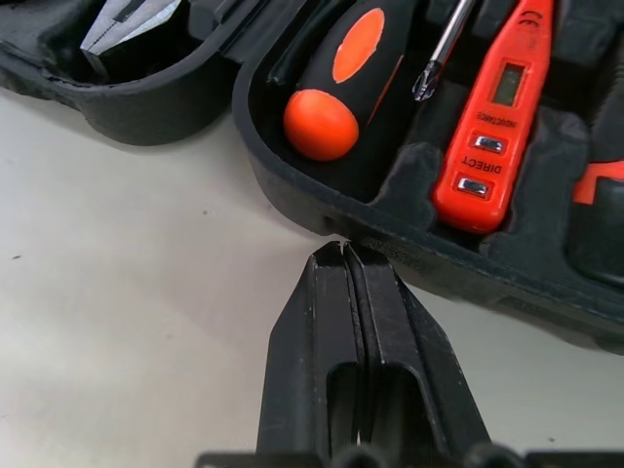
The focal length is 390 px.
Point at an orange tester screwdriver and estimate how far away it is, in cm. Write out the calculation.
Position in the image: (492, 117)
Opposite edges: (466, 102), (531, 123)
Span in the image = sqrt((531 - 466)^2 + (123 - 102)^2) = 68 px
Actual span ≈ 1.8 cm
Distance = focal length * actual span / span in the image = 390 * 1.8 / 68 = 10.3 cm
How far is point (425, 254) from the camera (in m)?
0.083
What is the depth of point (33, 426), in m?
0.090
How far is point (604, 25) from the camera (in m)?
0.107
